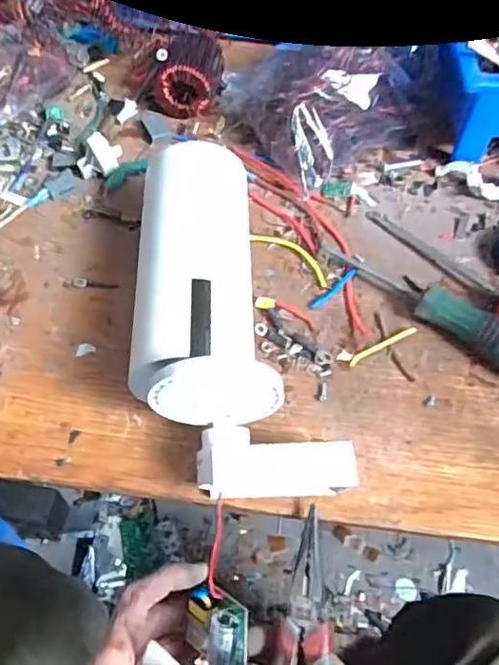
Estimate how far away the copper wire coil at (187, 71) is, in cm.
54.6
